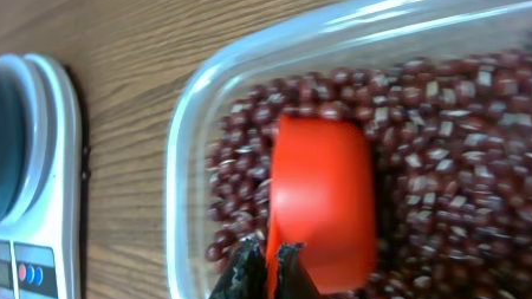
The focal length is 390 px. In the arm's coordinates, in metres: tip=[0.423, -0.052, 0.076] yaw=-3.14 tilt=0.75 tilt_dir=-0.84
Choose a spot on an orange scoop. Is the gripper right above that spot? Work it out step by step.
Orange scoop: at (320, 184)
Going straight down, the gripper lands at: (317, 253)
Gap right in the picture ≈ 0.000 m
Gap up in the picture ≈ 0.020 m
Picture right, in the arm's axes = (cos(yaw), sin(yaw)) = (cos(-3.14), sin(-3.14)) = (-1.000, -0.002)
Picture up, in the arm's axes = (-sin(yaw), cos(yaw)) = (0.002, -1.000)
Move = gap right × picture right + gap up × picture up = 0.000 × (-1.000, -0.002) + 0.020 × (0.002, -1.000) = (0.000, -0.020) m
Goal = tip + move = (0.423, -0.052) + (0.000, -0.020) = (0.423, -0.072) m
Distance to move = √(0.000² + (-0.020)²) = 0.02000 m
Lined up (within 0.02 m)? 0.02000 ≥ 0.02, so no
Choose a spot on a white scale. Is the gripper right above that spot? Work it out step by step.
White scale: at (28, 260)
Going straight down, the gripper lands at: (317, 253)
Gap right in the picture ≈ -0.283 m
Gap up in the picture ≈ -0.051 m
Picture right, in the arm's axes = (cos(yaw), sin(yaw)) = (cos(-3.14), sin(-3.14)) = (-1.000, -0.002)
Picture up, in the arm's axes = (-sin(yaw), cos(yaw)) = (0.002, -1.000)
Move = gap right × picture right + gap up × picture up = -0.283 × (-1.000, -0.002) + (-0.051) × (0.002, -1.000) = (0.283, 0.052) m
Goal = tip + move = (0.423, -0.052) + (0.283, 0.052) = (0.706, 0.000) m
Distance to move = √(0.283² + 0.052²) = 0.288 m
Lined up (within 0.02 m)? 0.288 ≥ 0.02, so no
